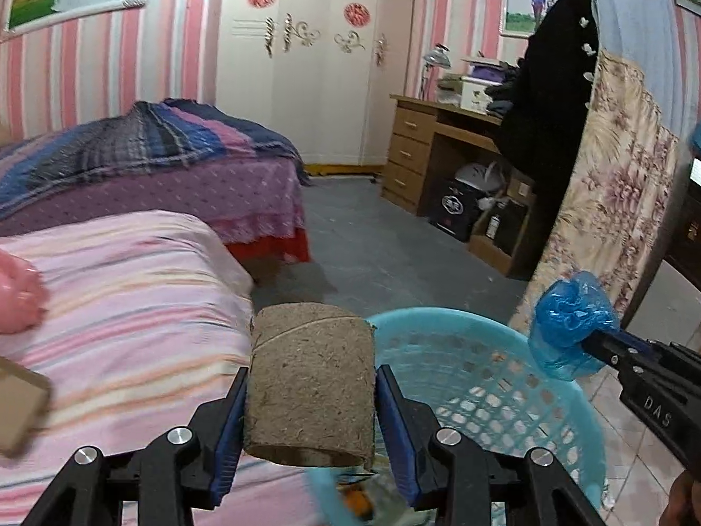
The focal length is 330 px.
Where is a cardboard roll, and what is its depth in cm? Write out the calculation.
Position in the image: (310, 382)
Edge pixels: (247, 383), (374, 386)
Size in pixels = sqrt((374 - 247)^2 + (386 - 383)^2) = 127 px
True size ≈ 4.3 cm
Distance from the camera = focal length * true size / size in pixels = 330 * 4.3 / 127 = 11.2 cm
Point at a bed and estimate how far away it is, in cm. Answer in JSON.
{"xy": [128, 287], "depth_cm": 27.6}
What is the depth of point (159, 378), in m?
0.205
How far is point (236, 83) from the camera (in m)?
1.790
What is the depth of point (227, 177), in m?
0.822
